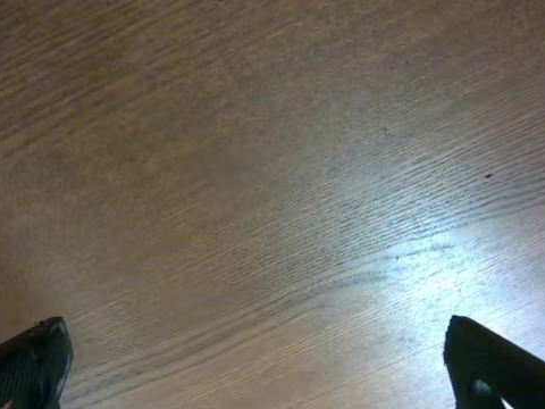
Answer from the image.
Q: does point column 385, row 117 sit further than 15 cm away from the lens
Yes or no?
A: yes
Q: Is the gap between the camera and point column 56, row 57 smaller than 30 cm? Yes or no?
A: yes
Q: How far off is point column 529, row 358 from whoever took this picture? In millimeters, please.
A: Roughly 74 mm from the viewpoint.
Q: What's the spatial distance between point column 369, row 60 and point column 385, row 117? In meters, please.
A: It's about 0.033 m.
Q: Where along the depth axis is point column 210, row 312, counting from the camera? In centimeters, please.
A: About 24.0 cm.
